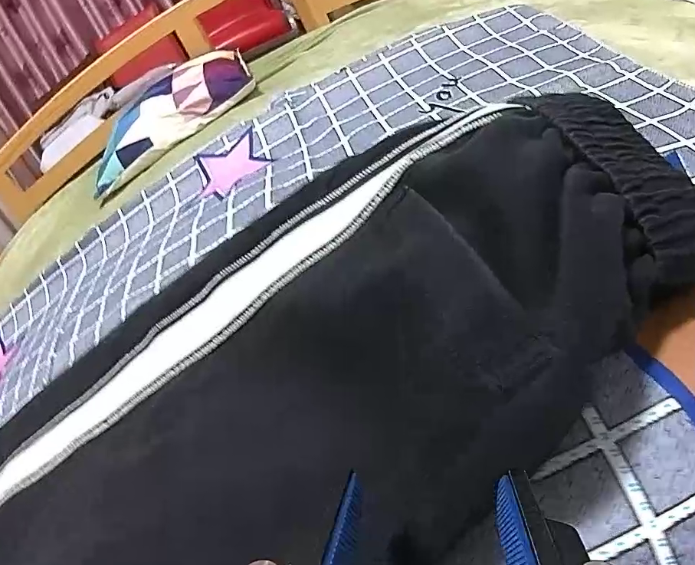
**Question:** Of the spot at pixel (187,98) and the spot at pixel (538,247), is the latter farther from the camera?
**Answer:** Nope.

**Question:** Answer this for the image: the spot at pixel (314,63) closer to the camera than the spot at pixel (158,404)?
**Answer:** Nope.

**Question:** The spot at pixel (304,232) and the spot at pixel (691,365): which one is nearer to the camera? Use a full sentence.
**Answer:** Between the spot at pixel (691,365) and the spot at pixel (304,232), the nearer to the camera turns out to be the spot at pixel (691,365).

**Question:** So how far is the spot at pixel (538,247) from the spot at pixel (691,365)? No need to be exact. Use a full sentence.
**Answer:** The distance of the spot at pixel (538,247) from the spot at pixel (691,365) is about 3 inches.

**Question:** What's the camera depth reading for the spot at pixel (317,67)? No need to be exact. Tell me briefly.
**Answer:** The spot at pixel (317,67) sits 30 inches from the camera.

**Question:** how far away is the spot at pixel (158,404) from the spot at pixel (314,63)
No need to be exact. Use a full sentence.
**Answer:** The Euclidean distance from the spot at pixel (314,63) to the spot at pixel (158,404) measures 28 inches.

